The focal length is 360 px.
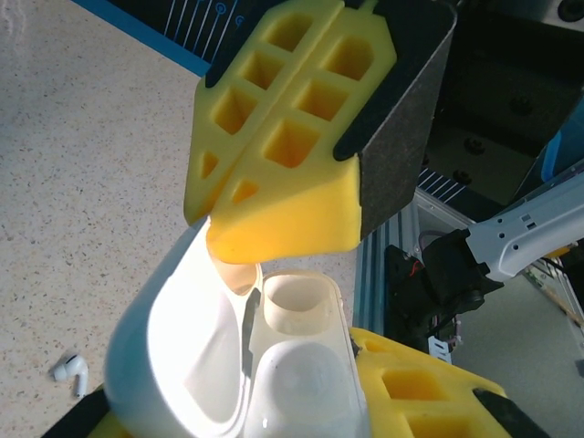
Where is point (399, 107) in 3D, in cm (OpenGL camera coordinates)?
(2.2, 2.2, -7.1)

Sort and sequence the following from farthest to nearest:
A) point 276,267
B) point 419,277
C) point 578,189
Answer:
point 419,277 → point 276,267 → point 578,189

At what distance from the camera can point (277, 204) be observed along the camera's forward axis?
0.075 m

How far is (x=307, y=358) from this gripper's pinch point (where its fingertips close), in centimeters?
2.8

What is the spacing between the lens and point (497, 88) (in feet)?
0.310

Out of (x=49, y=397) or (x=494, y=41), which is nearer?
(x=494, y=41)

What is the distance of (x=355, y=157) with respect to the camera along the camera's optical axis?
0.231ft

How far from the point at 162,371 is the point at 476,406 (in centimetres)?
5.2

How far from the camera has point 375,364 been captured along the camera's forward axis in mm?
72

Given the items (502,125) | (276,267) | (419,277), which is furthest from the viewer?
(419,277)

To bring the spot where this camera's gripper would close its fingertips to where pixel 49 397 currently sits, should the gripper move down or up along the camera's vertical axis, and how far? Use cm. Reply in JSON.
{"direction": "down", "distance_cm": 10.3}

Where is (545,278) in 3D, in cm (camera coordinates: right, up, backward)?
(58.0, -13.8, -80.5)

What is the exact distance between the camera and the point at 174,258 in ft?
0.209

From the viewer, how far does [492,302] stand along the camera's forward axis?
0.647 m

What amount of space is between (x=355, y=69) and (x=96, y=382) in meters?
0.320

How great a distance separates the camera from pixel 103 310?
0.322 m

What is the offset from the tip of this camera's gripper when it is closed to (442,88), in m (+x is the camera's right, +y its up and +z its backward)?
(0.043, 0.073, -0.012)

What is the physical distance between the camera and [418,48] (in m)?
0.071

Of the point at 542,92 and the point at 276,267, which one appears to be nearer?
the point at 542,92

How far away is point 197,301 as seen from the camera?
0.208ft

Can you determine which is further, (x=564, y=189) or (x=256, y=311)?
(x=564, y=189)

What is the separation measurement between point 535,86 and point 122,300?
35.1 centimetres

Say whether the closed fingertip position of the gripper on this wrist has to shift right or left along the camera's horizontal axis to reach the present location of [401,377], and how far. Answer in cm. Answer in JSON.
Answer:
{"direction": "right", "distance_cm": 2.0}

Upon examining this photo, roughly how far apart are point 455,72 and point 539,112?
0.95 inches

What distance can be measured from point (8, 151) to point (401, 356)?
17.19 inches

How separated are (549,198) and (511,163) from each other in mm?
331

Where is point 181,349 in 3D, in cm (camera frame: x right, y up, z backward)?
(-1.7, -2.0, -5.3)
